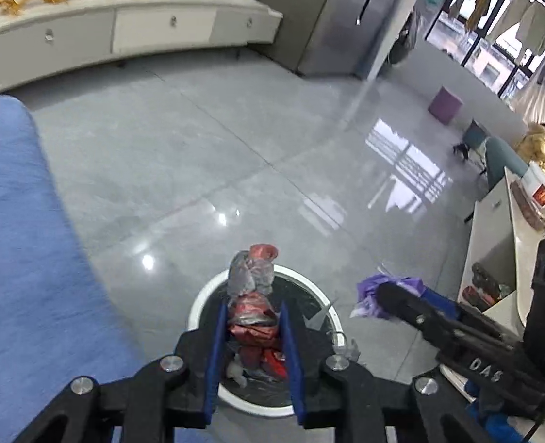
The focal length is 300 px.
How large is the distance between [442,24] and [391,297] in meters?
4.213

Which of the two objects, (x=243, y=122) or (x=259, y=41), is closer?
(x=243, y=122)

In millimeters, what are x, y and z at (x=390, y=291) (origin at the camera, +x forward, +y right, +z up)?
(184, 79, -46)

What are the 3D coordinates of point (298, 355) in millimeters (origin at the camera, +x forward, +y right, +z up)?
(87, 9, -42)

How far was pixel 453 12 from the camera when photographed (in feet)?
8.226

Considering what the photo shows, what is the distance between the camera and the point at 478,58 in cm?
266.3

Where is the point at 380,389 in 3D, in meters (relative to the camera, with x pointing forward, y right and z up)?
(0.073, 0.032, -0.049)

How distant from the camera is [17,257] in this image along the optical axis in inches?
6.45

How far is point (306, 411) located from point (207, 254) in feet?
2.444

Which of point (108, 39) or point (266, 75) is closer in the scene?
point (108, 39)

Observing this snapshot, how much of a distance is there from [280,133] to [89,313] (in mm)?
1256

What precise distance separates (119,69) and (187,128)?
2.080 feet

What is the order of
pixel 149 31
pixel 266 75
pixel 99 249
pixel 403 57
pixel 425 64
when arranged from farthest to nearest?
pixel 425 64, pixel 403 57, pixel 266 75, pixel 149 31, pixel 99 249

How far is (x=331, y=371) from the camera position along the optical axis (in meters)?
0.077

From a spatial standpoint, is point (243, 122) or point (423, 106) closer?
point (243, 122)

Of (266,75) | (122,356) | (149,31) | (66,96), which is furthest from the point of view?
(266,75)

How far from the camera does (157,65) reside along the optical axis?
1.398m

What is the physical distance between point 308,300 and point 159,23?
1.416 meters

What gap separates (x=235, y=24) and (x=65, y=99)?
107.2 cm

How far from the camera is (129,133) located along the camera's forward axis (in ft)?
3.205

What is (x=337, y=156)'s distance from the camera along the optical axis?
136.9 cm

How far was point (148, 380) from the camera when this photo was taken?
0.069 meters

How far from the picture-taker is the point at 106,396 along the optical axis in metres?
0.064
